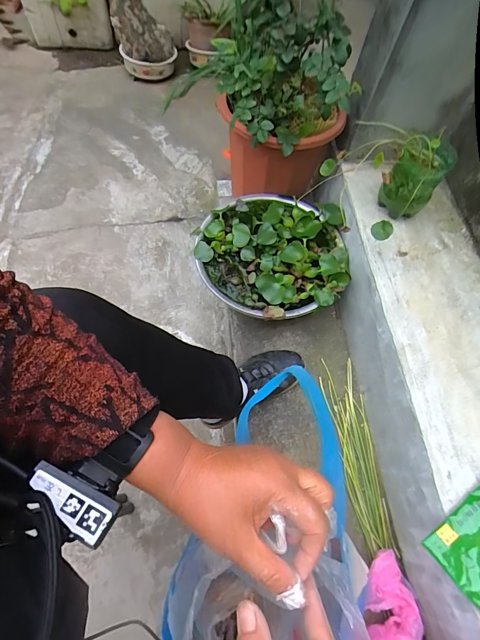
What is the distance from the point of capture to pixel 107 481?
261 millimetres

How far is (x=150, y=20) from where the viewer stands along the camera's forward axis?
1334 millimetres

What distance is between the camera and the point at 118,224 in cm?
118.0

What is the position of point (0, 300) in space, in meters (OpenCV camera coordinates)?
(-0.170, -0.014, 0.247)

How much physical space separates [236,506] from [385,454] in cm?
51.9

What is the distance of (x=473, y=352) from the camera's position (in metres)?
0.636

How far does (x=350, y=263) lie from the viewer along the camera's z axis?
2.524 feet

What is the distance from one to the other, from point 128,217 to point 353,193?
2.503 ft

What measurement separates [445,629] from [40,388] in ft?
2.274

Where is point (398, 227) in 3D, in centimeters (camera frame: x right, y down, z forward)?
(34.8, -20.4, 76.4)

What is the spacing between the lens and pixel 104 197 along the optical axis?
48.42 inches

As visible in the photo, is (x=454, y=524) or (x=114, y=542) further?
(x=114, y=542)

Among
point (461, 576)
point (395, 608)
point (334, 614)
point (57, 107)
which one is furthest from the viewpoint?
point (57, 107)

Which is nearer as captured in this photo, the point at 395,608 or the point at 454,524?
the point at 454,524

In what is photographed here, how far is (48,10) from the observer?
144.4 cm

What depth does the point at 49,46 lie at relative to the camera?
1.707 meters

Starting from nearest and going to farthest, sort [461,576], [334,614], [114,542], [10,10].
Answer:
[334,614] → [461,576] → [114,542] → [10,10]

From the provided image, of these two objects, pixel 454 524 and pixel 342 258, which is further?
pixel 342 258

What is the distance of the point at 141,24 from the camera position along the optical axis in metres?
1.383

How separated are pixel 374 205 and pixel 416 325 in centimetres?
29.5

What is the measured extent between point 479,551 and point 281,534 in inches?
16.64

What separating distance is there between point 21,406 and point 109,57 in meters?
1.936

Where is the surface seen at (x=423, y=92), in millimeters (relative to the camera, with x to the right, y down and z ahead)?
(373, -460, 706)
